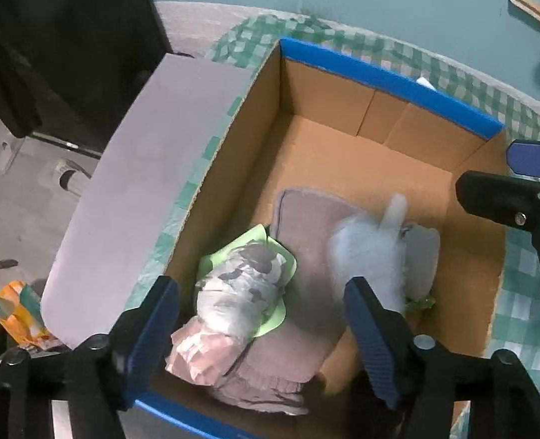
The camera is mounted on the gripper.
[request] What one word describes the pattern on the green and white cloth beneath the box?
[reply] Checkered
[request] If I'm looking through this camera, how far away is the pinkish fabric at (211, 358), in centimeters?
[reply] 19.0
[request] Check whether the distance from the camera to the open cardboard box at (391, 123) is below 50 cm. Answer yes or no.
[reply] yes
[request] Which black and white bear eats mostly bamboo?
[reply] The giant panda eats mostly bamboo.
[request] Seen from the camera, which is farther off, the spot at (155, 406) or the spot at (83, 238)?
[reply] spot at (83, 238)
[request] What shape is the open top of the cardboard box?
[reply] The open top of the box is rectangular.
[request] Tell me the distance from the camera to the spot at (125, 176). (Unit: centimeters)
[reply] 31.9
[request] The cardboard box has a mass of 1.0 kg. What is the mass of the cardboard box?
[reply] The cardboard box has a mass of 1.0 kg.
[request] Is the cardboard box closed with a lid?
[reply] No, it is open.
